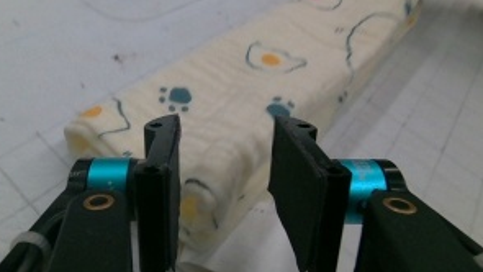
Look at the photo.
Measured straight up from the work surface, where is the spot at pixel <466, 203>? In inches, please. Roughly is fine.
Approximately 0 in
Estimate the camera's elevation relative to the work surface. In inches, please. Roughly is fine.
Approximately 5 in
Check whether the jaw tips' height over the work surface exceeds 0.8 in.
Yes
